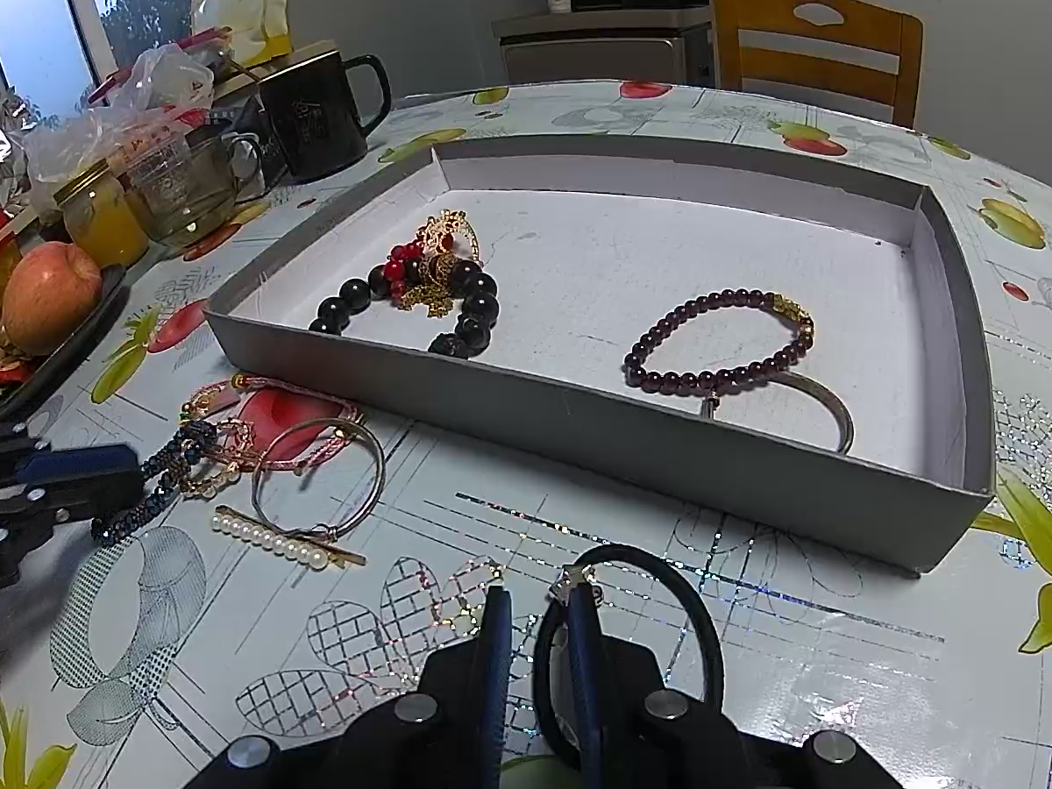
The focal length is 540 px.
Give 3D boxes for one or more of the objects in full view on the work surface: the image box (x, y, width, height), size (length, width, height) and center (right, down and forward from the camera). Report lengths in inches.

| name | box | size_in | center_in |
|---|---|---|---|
| gray cardboard box lid | [206, 135, 788, 437] | [11.3, 8.7, 1.3] | [1.6, -2.5, 8.5] |

